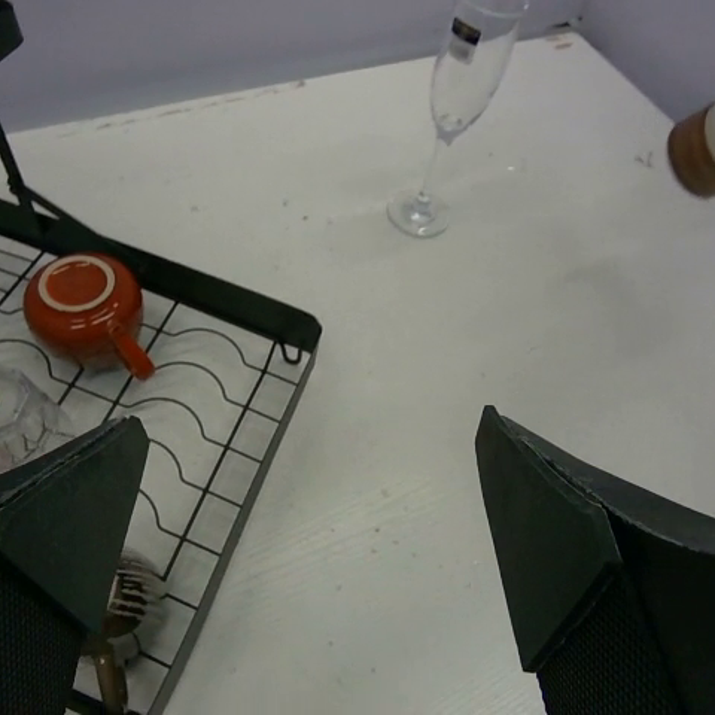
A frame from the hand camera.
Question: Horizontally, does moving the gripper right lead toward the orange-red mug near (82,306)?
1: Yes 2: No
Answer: 2

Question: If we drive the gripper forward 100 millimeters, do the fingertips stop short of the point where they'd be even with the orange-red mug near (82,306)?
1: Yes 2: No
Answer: 1

